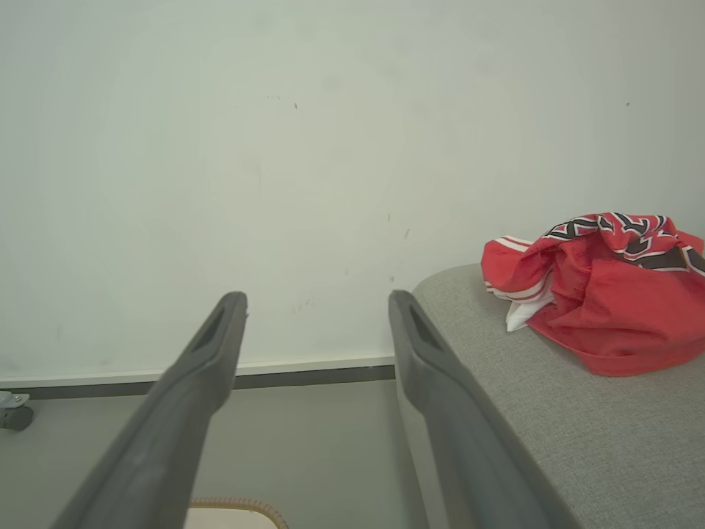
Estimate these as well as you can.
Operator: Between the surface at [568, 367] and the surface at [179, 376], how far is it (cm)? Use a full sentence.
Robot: From the surface at [179, 376] to the surface at [568, 367] it is 34.7 cm.
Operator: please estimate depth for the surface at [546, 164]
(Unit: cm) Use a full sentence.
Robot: The surface at [546, 164] lies at roughly 65.5 cm from the camera.
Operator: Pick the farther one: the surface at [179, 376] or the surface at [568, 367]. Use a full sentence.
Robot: Of the surface at [179, 376] and the surface at [568, 367], the more remote from the camera is the surface at [568, 367].
